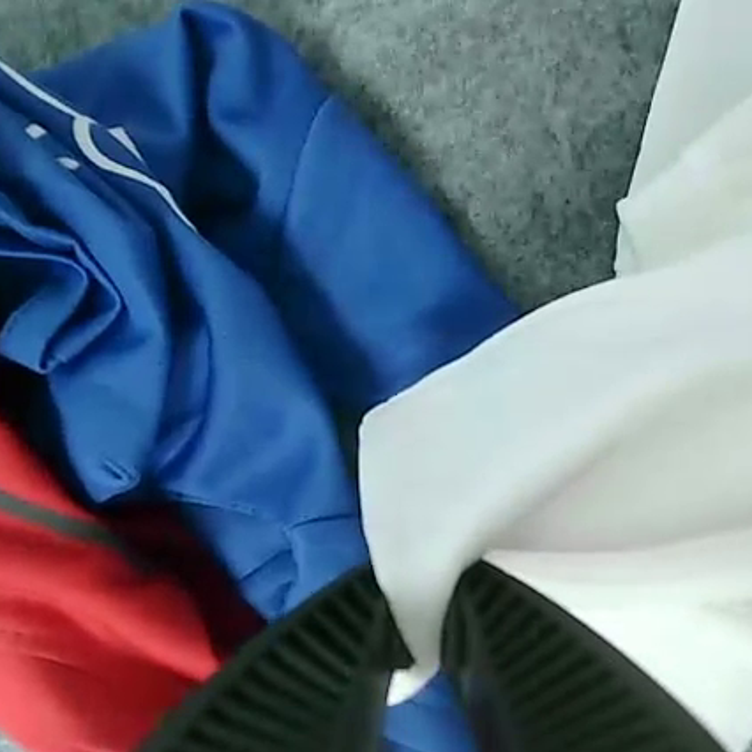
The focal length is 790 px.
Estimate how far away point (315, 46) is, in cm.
21.6
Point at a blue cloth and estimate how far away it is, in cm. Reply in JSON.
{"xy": [225, 274], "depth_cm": 17.6}
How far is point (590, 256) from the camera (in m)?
0.207
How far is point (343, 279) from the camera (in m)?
0.199
